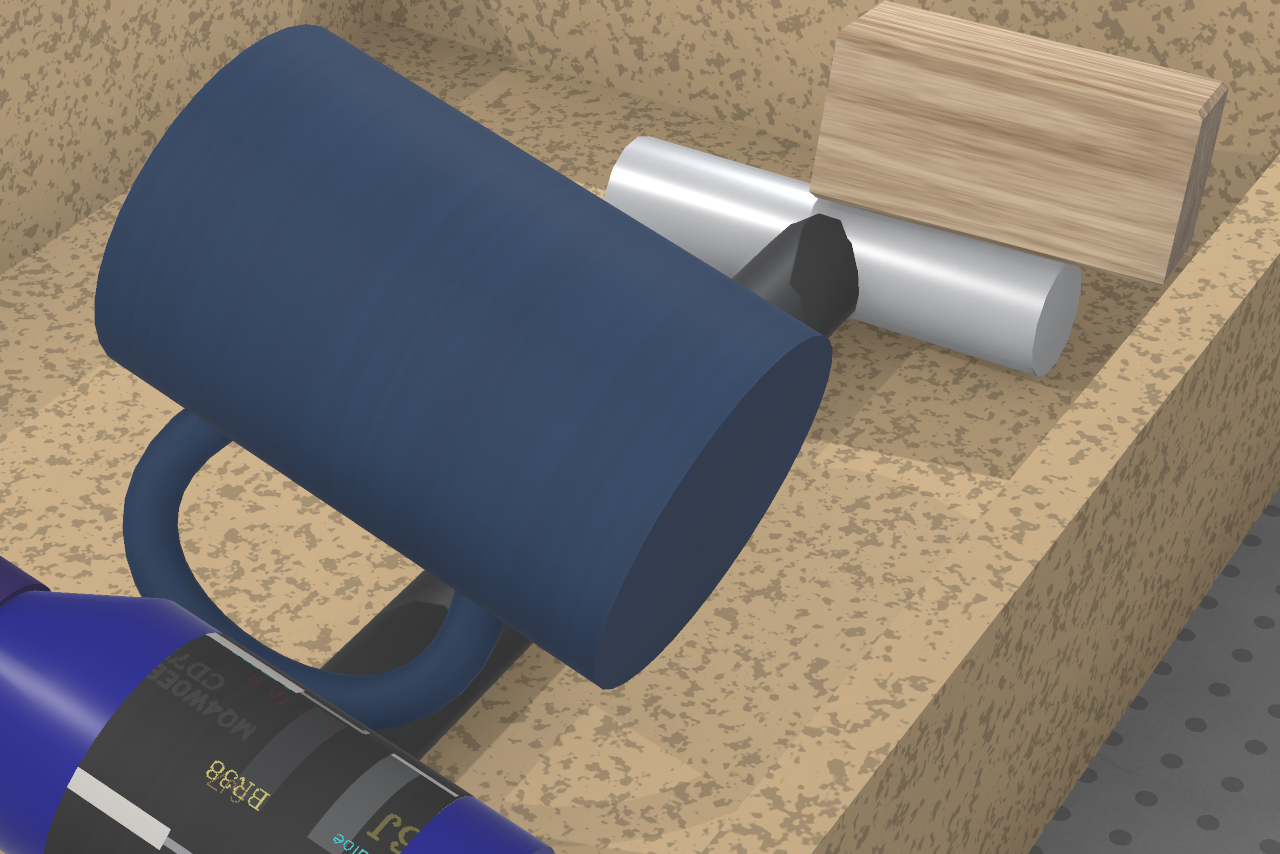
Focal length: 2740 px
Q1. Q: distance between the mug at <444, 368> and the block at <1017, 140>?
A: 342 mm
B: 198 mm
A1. B

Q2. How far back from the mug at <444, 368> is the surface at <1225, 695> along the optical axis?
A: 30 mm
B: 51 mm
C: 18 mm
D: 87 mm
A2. D

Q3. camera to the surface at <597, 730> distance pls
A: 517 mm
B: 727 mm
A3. A

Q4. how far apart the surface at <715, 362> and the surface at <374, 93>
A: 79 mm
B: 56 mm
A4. A

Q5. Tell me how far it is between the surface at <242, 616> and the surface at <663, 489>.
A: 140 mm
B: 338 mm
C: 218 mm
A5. A

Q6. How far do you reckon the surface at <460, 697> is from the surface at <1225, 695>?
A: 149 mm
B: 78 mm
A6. A

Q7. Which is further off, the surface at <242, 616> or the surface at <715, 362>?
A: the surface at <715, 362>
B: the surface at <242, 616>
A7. B

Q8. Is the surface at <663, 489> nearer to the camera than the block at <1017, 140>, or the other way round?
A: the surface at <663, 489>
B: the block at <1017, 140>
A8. A

